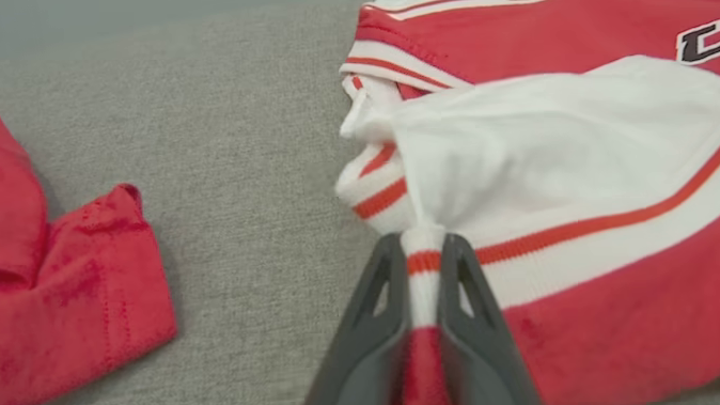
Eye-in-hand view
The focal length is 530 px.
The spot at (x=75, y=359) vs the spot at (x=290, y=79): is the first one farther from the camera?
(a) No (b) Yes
a

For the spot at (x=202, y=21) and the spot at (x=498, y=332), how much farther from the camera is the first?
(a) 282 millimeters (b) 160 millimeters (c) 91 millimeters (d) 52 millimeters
a

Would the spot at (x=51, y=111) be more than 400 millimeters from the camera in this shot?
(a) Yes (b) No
b

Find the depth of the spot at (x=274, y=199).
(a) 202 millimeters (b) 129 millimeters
a

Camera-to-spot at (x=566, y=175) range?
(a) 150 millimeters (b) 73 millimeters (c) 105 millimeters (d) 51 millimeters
a

